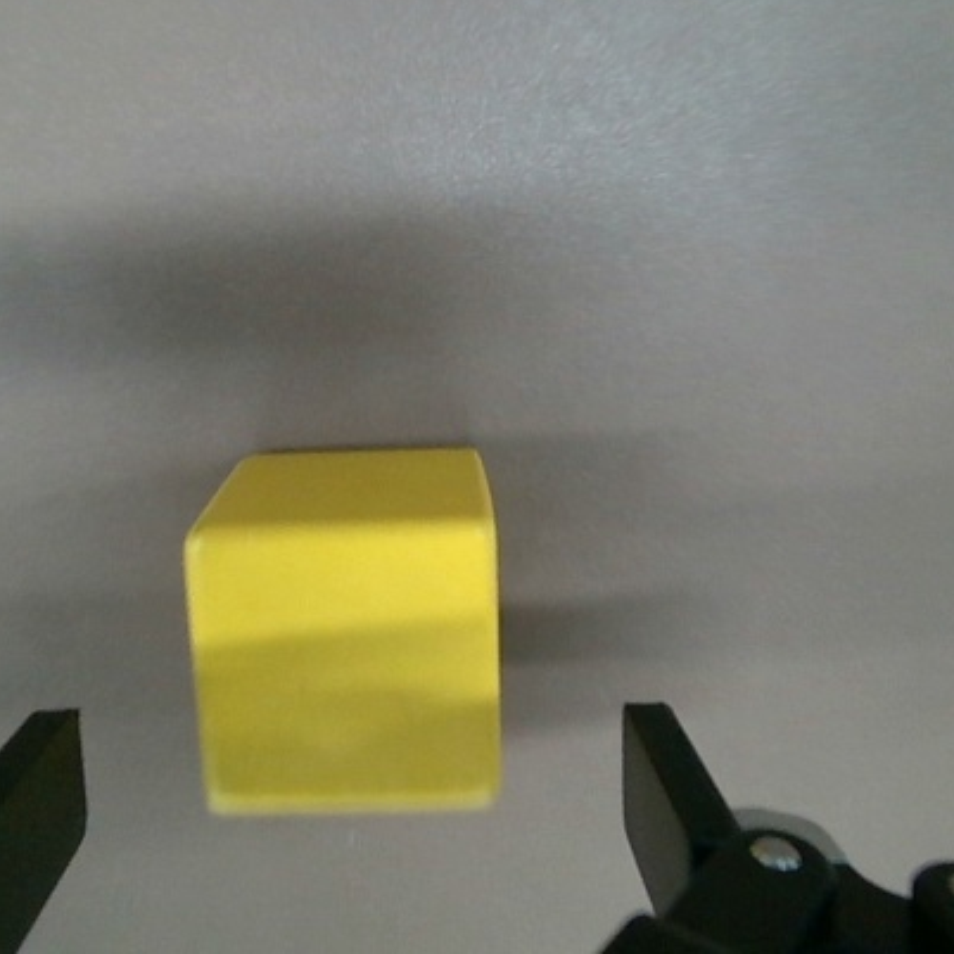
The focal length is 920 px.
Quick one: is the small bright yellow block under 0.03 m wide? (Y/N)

N

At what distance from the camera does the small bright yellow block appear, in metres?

0.146

